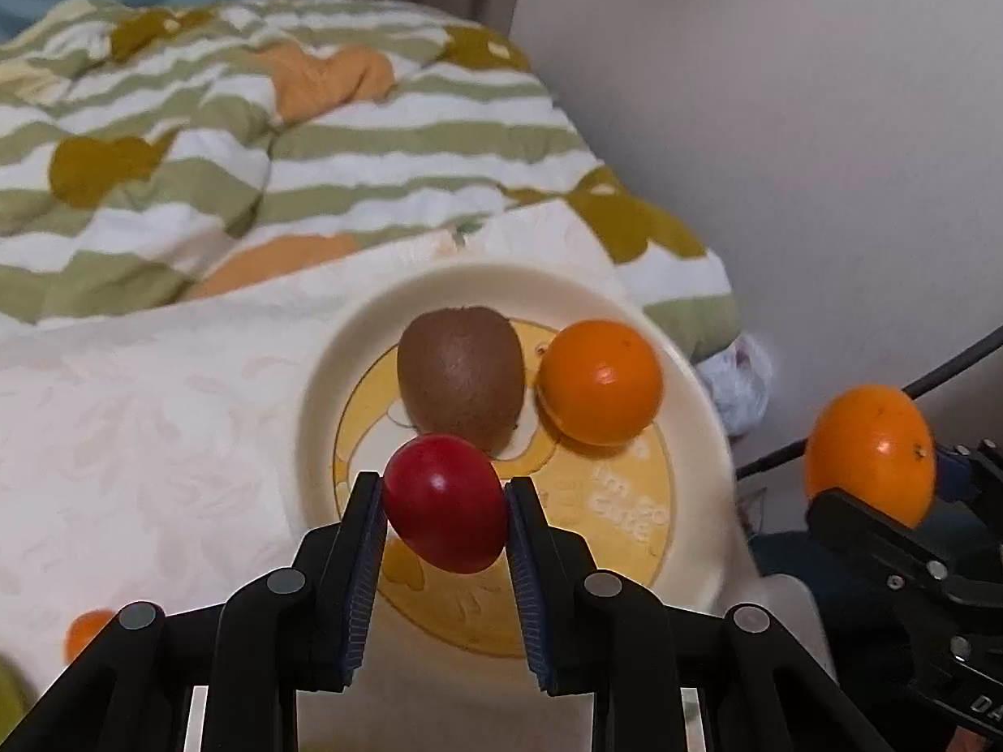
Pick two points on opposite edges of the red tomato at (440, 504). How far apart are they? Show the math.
True size ~ 2.7 cm
Opposite edges: (384, 504), (505, 504)
Size in pixels = 505 - 384 = 121 px
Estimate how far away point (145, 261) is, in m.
0.384
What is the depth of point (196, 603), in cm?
16.1
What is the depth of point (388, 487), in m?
0.108
